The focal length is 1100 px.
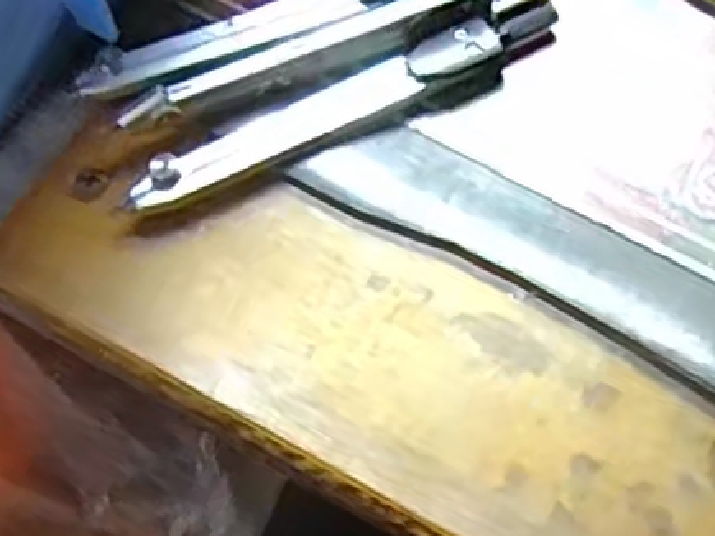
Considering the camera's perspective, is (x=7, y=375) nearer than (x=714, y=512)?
No

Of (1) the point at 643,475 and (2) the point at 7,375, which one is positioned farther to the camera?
(2) the point at 7,375

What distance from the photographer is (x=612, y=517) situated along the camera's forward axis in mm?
224

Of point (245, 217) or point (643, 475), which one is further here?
point (245, 217)

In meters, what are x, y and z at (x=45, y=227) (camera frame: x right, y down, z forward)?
(-0.073, -0.009, 0.264)

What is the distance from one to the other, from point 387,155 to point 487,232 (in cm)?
3.2

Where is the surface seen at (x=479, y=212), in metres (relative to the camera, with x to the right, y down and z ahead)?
(0.028, -0.013, 0.255)

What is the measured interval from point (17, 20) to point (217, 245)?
0.217 ft

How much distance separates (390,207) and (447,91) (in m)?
0.035

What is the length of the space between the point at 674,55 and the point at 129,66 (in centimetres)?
13.7

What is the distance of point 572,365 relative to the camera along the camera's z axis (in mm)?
238

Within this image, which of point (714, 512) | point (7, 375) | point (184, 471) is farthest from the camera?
point (184, 471)

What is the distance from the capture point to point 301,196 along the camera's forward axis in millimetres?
263

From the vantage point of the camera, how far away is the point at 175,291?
0.255 metres

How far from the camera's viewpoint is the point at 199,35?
10.94 inches

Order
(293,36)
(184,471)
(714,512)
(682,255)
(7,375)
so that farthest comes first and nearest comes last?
(184,471)
(7,375)
(293,36)
(682,255)
(714,512)

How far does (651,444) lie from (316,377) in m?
0.074

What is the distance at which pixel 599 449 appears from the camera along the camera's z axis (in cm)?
23.1

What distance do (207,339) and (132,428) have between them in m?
0.273

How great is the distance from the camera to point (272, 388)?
0.242 meters

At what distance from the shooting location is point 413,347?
0.803 feet

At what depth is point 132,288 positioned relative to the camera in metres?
0.255

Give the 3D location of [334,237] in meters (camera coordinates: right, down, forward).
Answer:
(-0.005, -0.007, 0.257)
